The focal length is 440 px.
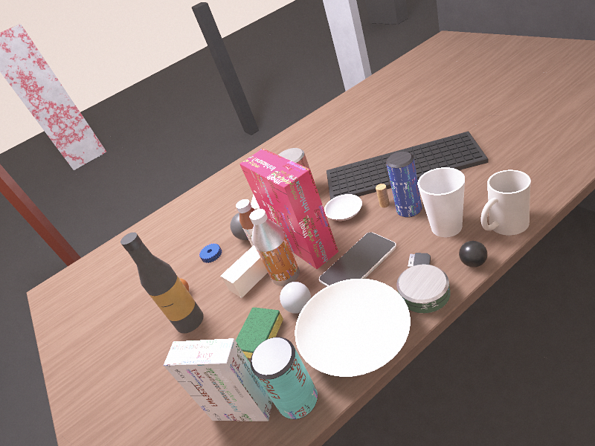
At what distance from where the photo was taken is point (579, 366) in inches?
46.16

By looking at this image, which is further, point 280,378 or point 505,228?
point 505,228

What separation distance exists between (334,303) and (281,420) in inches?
8.32

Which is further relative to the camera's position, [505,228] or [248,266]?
[248,266]

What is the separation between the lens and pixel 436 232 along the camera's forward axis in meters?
0.84

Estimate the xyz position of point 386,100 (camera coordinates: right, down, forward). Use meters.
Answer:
(0.272, -0.374, 1.335)

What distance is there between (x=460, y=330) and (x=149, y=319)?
93.8 cm

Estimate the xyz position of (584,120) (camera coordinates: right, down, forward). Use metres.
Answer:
(0.642, -0.231, 0.977)

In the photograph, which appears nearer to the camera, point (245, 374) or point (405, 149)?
point (245, 374)

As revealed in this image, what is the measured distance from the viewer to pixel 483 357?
1272mm

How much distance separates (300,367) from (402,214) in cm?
42.7

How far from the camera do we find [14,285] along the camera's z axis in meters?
2.36

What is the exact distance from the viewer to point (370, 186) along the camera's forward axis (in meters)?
1.01

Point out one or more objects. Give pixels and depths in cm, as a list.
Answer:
- can (404, 183): 85.2 cm
- cylinder (382, 195): 93.8 cm
- bowl (343, 207): 99.6 cm
- sponge (258, 328): 77.1 cm

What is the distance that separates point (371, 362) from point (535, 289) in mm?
956

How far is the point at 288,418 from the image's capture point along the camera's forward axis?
2.139 feet

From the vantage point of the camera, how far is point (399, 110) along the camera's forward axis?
1.26 m

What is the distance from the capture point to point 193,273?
986mm
